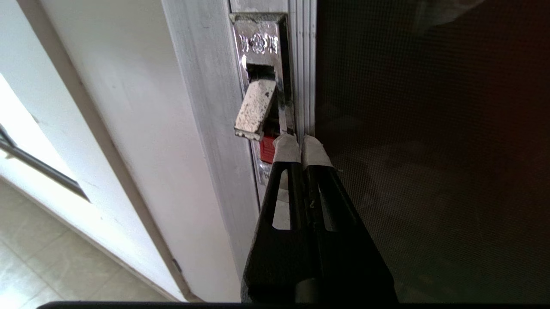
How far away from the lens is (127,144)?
0.748m

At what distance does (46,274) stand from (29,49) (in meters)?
1.649

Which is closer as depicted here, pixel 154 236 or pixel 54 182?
pixel 154 236

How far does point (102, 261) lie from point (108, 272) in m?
0.103

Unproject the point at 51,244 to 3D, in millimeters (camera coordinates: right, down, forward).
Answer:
(-1497, 606, 1872)

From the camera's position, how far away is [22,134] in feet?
4.806

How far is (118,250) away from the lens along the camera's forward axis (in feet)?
4.965

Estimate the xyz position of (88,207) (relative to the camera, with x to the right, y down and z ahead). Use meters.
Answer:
(-0.897, 0.257, 1.348)

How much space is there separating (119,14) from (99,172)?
62.4 centimetres

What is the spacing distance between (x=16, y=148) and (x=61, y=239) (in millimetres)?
655

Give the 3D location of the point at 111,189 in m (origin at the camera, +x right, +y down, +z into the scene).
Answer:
(-0.559, 0.122, 0.957)

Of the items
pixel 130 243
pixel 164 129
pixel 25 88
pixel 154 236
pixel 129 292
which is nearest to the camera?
pixel 164 129

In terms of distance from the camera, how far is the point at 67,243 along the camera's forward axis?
186.7 cm

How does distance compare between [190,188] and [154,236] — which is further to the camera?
[154,236]

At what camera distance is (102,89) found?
642mm

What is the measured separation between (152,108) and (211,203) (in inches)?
10.32

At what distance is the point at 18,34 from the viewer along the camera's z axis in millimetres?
637

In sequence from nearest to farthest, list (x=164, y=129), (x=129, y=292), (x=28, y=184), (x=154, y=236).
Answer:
(x=164, y=129), (x=154, y=236), (x=129, y=292), (x=28, y=184)

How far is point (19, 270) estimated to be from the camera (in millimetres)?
1736

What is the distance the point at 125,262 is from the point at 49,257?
0.596 m

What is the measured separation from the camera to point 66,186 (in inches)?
58.34

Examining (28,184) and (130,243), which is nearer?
(130,243)

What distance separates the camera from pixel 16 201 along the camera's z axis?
87.13 inches
